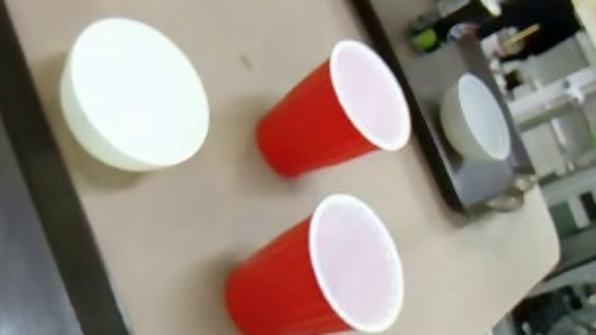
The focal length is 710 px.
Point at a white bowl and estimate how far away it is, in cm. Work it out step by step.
Pixel: (132, 93)
Edges: (74, 41), (189, 156)
Size in pixels = sqrt((189 - 74)**2 + (156 - 41)**2) = 163 px
Real size ~ 11.9 cm
Depth = focal length * real size / size in pixels = 710 * 11.9 / 163 = 51.8 cm
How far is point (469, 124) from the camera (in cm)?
85.8
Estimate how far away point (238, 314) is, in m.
0.568
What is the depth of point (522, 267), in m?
0.961
